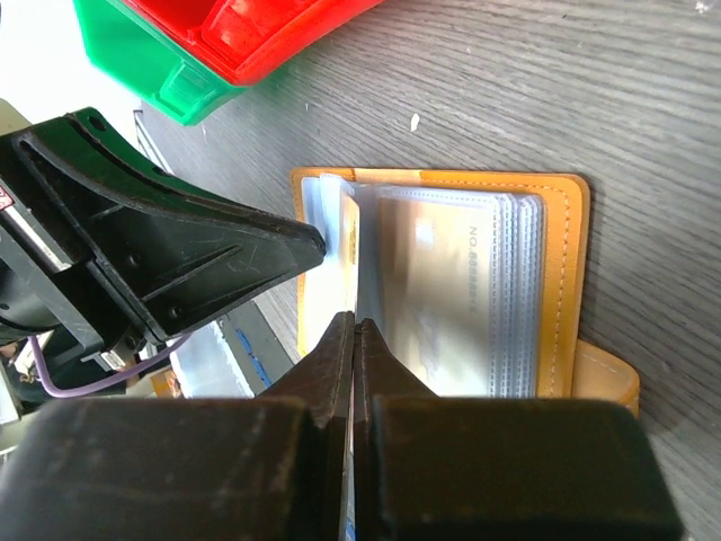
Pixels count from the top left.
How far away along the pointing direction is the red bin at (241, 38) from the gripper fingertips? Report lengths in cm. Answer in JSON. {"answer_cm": 8.4}
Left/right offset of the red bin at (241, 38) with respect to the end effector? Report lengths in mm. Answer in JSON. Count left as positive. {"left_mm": 41}
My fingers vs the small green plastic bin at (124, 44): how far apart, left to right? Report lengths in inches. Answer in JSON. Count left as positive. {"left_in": 5.5}
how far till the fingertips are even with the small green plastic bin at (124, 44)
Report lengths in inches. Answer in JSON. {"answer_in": 7.3}
